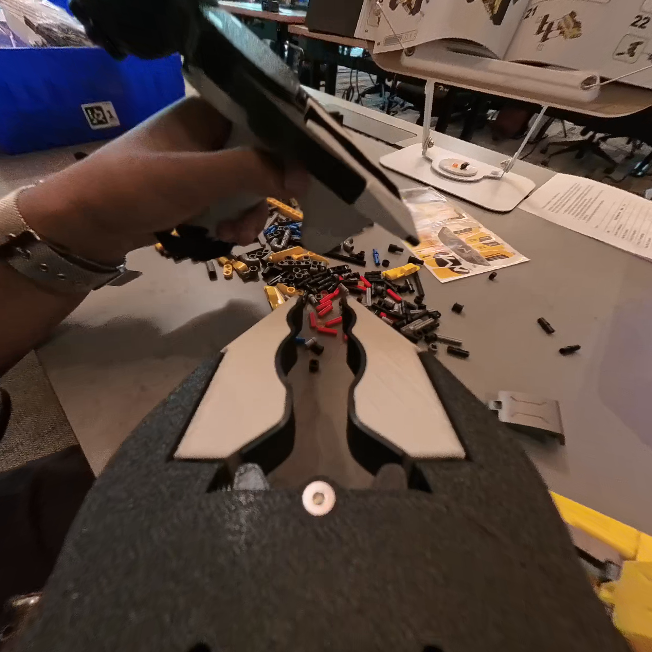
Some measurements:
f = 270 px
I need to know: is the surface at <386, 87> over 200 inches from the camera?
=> no
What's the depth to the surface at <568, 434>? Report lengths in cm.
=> approx. 18.5 centimeters
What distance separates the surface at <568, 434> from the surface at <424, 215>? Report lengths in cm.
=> approx. 28.3 centimeters
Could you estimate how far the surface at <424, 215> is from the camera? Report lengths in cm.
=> approx. 36.1 centimeters
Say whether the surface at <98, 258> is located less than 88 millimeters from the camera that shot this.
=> no
